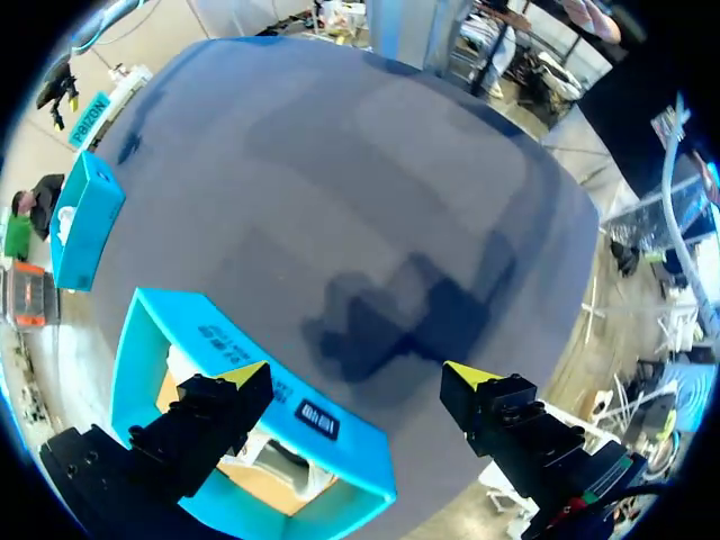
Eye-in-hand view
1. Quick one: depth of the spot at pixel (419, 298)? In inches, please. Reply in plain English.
Estimated at 12.8 in.
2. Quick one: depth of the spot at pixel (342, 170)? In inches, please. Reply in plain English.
Estimated at 13.7 in.
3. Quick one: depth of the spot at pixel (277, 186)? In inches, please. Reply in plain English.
Estimated at 13.7 in.
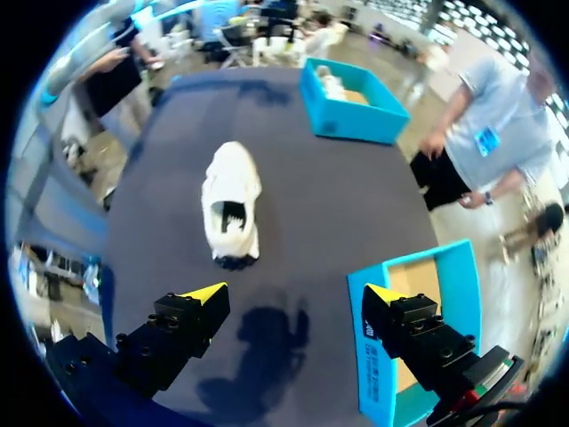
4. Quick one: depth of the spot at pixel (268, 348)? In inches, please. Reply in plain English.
Estimated at 11.9 in.
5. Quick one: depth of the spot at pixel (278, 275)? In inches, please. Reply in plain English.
Estimated at 14.4 in.
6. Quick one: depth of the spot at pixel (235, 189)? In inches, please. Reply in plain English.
Estimated at 12.3 in.
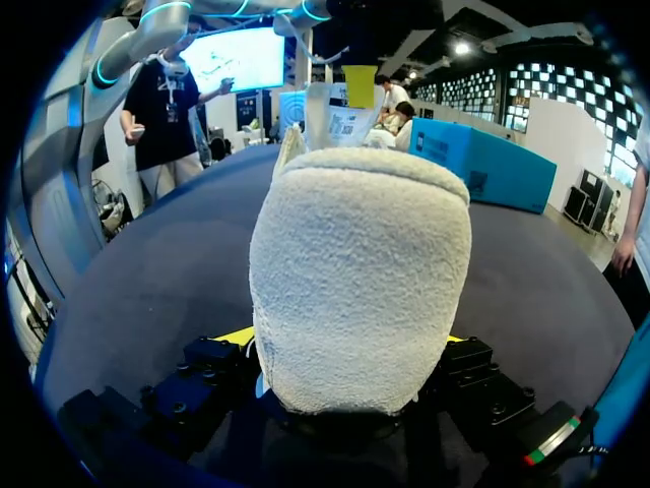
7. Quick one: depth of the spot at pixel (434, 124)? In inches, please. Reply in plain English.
Estimated at 16.5 in.
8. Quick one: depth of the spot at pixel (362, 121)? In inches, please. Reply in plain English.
Estimated at 6.2 in.
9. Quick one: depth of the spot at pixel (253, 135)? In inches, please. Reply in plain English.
Estimated at 143.2 in.
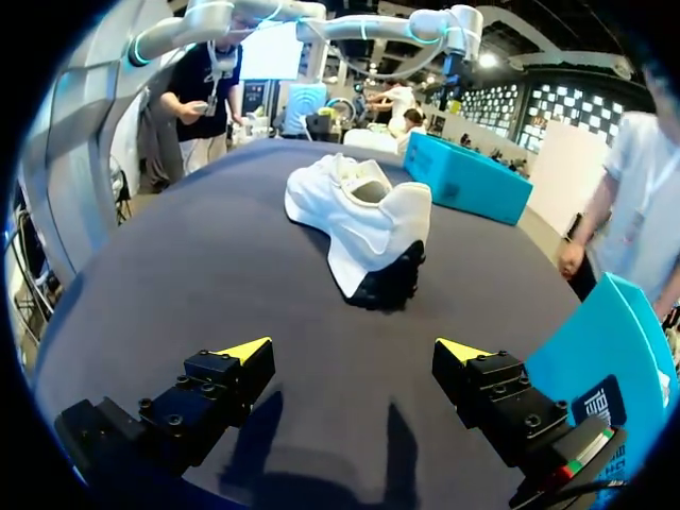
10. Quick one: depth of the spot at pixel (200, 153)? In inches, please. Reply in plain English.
Estimated at 42.3 in.
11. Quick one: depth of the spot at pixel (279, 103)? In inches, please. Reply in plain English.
Estimated at 139.0 in.
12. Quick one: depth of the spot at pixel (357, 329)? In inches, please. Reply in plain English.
Estimated at 7.9 in.
